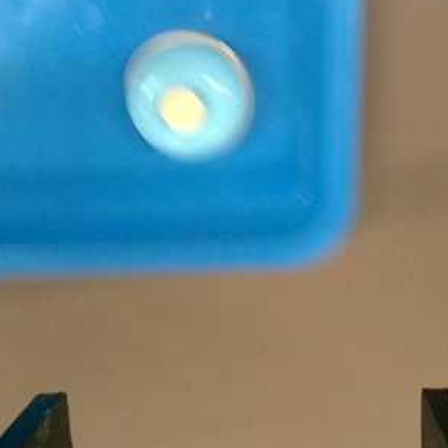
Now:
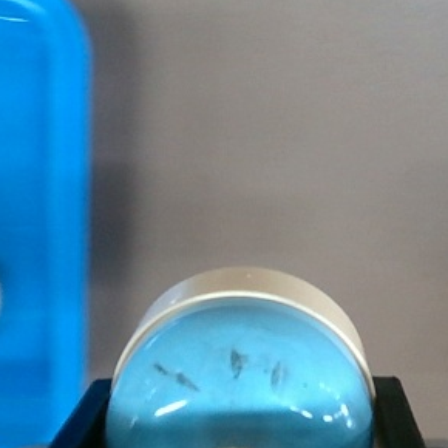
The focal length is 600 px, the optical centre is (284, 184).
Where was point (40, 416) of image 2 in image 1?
[301, 213]
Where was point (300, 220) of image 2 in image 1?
out of view
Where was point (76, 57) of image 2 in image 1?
out of view
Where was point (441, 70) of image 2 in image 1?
out of view
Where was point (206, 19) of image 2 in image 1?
out of view
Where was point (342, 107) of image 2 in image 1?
out of view
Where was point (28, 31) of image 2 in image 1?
out of view
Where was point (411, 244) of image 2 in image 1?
out of view
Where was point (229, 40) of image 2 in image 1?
out of view
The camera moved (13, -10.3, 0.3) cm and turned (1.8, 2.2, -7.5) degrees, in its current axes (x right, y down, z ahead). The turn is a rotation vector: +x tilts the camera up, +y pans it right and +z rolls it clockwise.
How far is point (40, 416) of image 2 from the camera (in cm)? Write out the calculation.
Match in image 1: (301, 213)
Lens distortion: small
Without the rotation = (301, 213) rotated by (-1.8, -2.2, 7.5) degrees = (273, 232)
Disparity in x = 273 - 40 = 233 px
Pixels from centre = 273 - 284 = -11 px
Depth = (focal length * move right - pixels from centre * move ahead) / disparity = (600 * 13 - (-11) * 0.3) / 233 = (7800 - (-3.3)) / 233 = 7803.3 / 233 = 33.5 cm
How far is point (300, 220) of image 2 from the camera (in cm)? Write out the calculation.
Match in image 1: out of view, so can't triangulate
Depth by eye ≈ 31.8 cm
